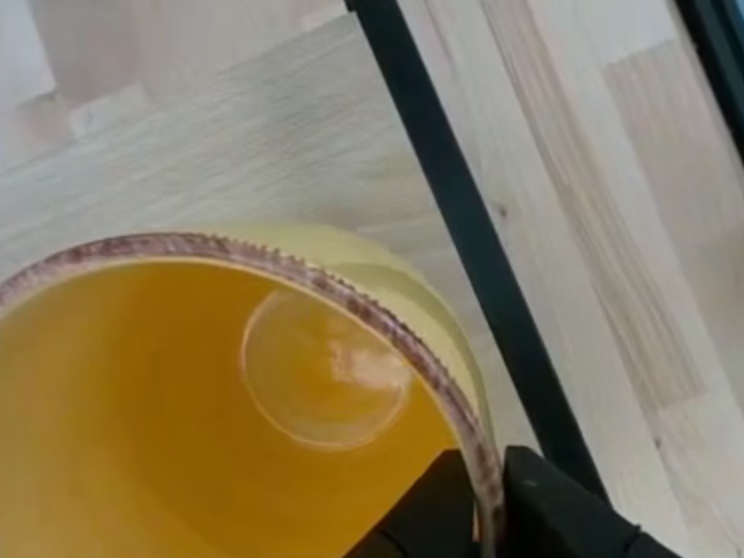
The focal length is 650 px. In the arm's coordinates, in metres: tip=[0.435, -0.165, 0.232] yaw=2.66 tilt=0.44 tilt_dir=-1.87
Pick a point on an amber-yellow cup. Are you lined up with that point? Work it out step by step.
Amber-yellow cup: at (183, 459)
Spot straight below the gripper: (486, 436)
Offset right in the image ≈ -0.068 m
Offset up in the image ≈ 0.001 m
Image right, in the arm's axes = (cos(yaw), sin(yaw)) = (cos(2.66), sin(2.66)) = (-0.886, 0.463)
Image up, in the arm's axes = (-sin(yaw), cos(yaw)) = (-0.463, -0.886)
Move = offset right × image right + offset up × image up = -0.068 × (-0.886, 0.463) + 0.001 × (-0.463, -0.886) = (0.060, -0.032) m
Target = tip + move = (0.435, -0.165) + (0.060, -0.032) = (0.495, -0.197) m
Distance to move = √(0.060² + (-0.032)²) = 0.068 m
Lined up (within 0.02 m)? 0.068 ≥ 0.02, so no
